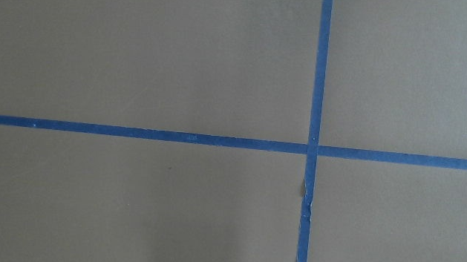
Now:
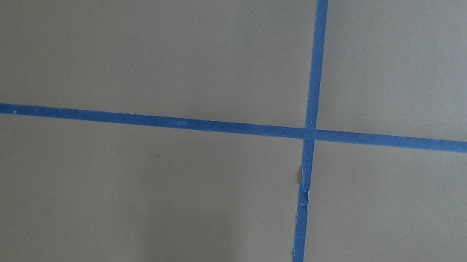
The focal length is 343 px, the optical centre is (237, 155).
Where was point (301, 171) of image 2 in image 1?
[304, 185]
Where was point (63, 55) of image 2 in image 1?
[81, 73]
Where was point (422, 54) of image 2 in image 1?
[418, 76]
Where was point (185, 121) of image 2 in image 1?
[196, 136]
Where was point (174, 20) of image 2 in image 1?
[186, 42]
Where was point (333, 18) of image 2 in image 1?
[335, 42]
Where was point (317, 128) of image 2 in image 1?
[319, 144]
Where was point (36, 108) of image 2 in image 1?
[55, 122]
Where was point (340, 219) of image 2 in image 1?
[341, 230]
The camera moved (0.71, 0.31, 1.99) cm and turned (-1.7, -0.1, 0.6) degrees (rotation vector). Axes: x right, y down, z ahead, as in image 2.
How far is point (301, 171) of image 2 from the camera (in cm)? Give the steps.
Match in image 1: (304, 185)
Lens distortion: small
With the camera's turn undone = (304, 185) rotated by (1.7, 0.1, -0.6) degrees = (305, 174)
Shift in x = 305 − 301 = 4 px, too small to triangulate
Depth by eye ≈ 32.0 cm
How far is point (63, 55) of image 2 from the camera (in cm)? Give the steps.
Match in image 1: (81, 73)
Lens distortion: small
With the camera's turn undone = (81, 73) rotated by (1.7, 0.1, -0.6) degrees = (80, 64)
Shift in x = 80 − 63 = 17 px
Pixels from centre = 80 − 237 = -157 px
Depth = (focal length × move right − pixels from centre × move ahead) ÷ shift = (343 × 0.71 − (-157) × 1.99) ÷ 17 = (243.53 − (-312.43)) ÷ 17 = 555.96 ÷ 17 = 32.7 cm
